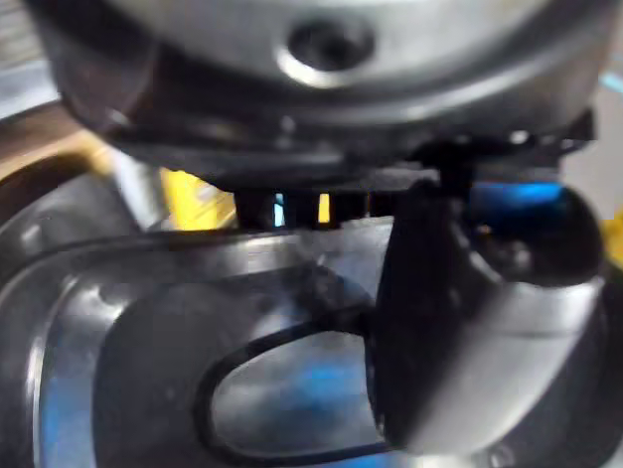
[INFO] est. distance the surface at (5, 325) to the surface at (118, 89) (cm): 12.8
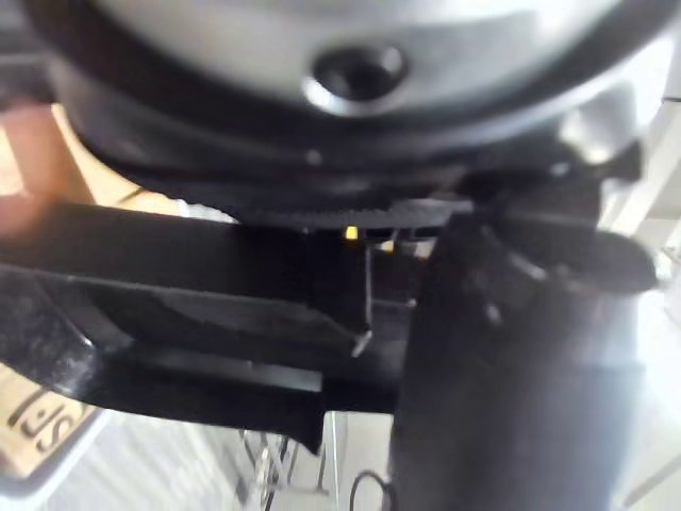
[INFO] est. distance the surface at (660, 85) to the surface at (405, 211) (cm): 4.1
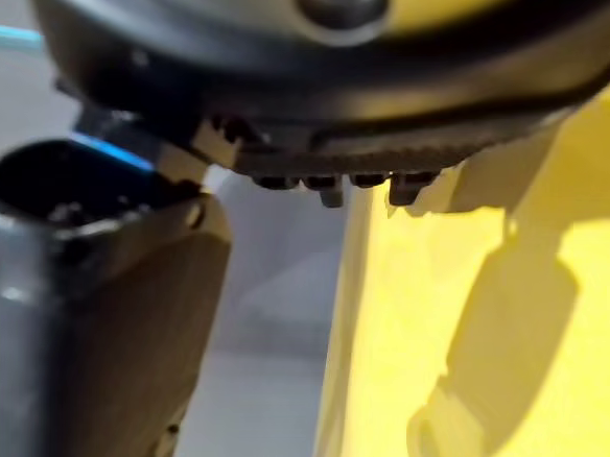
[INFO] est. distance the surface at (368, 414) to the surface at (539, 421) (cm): 14.2
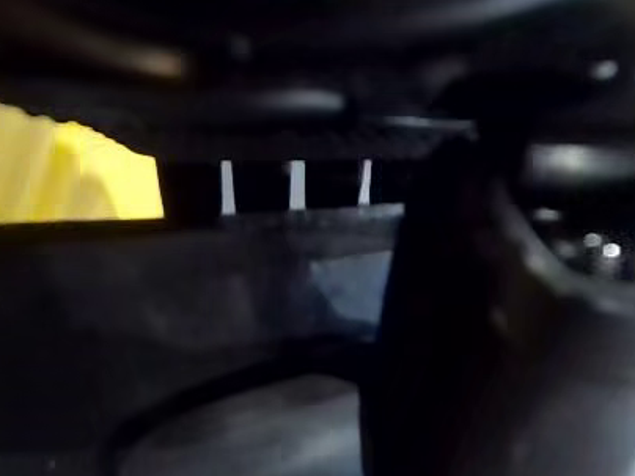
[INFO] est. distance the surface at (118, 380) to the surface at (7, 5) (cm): 7.6
